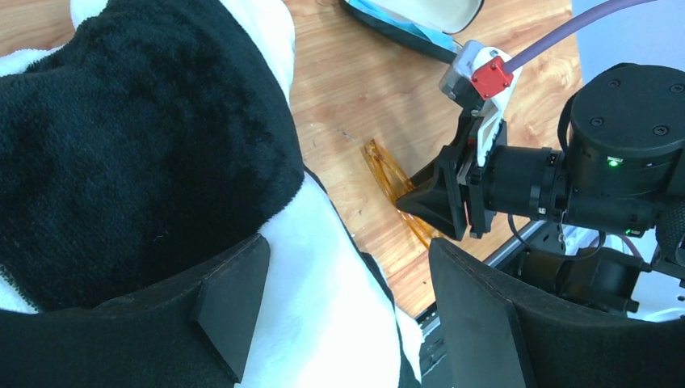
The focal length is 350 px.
How far from the camera would you say point (392, 90) is (mm)? No need to be exact. 374 millimetres.
How far into the scene is the light-blue cloth located at (412, 29), counting from the camera (mm)? No need to be exact. 326 millimetres.
How far is point (340, 116) from me, looking through this camera (mm)? No need to be exact. 346 millimetres.
